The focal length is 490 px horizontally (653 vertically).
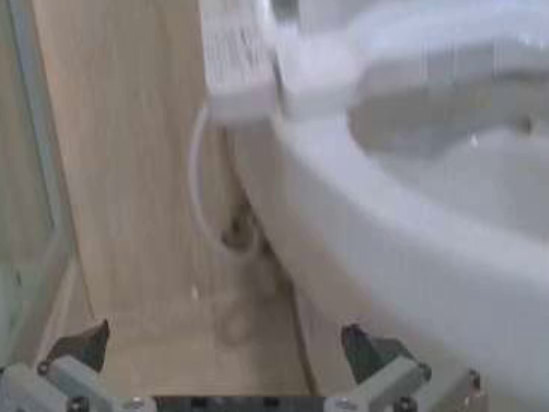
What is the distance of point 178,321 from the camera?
999 mm

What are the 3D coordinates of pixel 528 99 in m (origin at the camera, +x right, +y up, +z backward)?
(0.300, 0.096, -0.624)

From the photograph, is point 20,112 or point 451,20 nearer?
point 451,20

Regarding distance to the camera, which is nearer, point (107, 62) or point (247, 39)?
point (247, 39)

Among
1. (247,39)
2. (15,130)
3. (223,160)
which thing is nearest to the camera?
(247,39)

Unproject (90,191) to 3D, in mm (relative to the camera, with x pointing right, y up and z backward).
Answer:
(-363, 21, -921)

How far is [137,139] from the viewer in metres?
0.906

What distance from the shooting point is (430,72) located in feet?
1.955

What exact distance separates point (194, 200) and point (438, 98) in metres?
0.493

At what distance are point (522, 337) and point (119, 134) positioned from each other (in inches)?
29.28

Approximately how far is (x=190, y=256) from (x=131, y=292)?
0.134m

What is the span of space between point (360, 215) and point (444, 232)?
7.1 cm

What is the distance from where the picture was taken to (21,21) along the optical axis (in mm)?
813

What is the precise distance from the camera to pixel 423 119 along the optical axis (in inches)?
24.71

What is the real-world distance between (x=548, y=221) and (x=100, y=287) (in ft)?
2.527

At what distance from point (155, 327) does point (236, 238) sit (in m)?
0.214

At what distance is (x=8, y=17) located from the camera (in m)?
0.794

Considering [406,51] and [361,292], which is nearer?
[361,292]

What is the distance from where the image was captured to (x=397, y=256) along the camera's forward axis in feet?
1.288

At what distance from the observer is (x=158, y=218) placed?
0.954m

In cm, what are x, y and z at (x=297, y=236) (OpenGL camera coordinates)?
(2.1, -2.4, -52.0)

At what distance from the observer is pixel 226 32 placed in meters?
0.538

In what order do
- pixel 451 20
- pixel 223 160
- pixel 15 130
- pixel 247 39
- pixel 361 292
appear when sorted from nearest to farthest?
pixel 361 292 < pixel 247 39 < pixel 451 20 < pixel 15 130 < pixel 223 160
